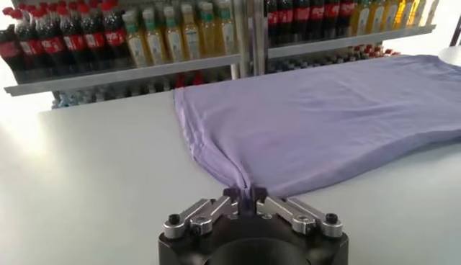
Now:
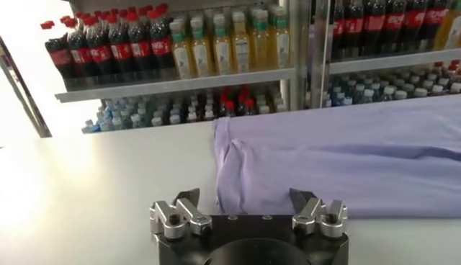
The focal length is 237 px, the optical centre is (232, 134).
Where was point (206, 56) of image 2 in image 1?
[159, 45]
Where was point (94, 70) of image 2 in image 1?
[46, 61]
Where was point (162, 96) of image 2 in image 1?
[119, 86]
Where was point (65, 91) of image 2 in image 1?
[15, 84]
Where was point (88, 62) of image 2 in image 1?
[40, 53]
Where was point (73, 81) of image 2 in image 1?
[24, 74]
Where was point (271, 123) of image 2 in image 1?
[214, 89]
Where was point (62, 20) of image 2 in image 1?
[5, 12]
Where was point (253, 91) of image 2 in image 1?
[206, 77]
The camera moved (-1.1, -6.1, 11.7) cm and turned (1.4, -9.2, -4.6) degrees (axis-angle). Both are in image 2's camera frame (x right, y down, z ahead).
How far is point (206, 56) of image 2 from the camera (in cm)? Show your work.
Same point in image 1: (159, 45)
Lens distortion: small
Corrected for the turn = (159, 45) rotated by (-1.4, 9.2, 4.6) degrees = (206, 51)
Disparity in y = 51 - 56 = -5 px, too small to triangulate
Depth: about 84.9 cm
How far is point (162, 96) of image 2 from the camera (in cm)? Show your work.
Same point in image 1: (119, 86)
Lens distortion: small
Corrected for the turn = (119, 86) rotated by (-1.4, 9.2, 4.6) degrees = (167, 88)
Disparity in y = 88 - 96 = -8 px, too small to triangulate
Depth: about 113.9 cm
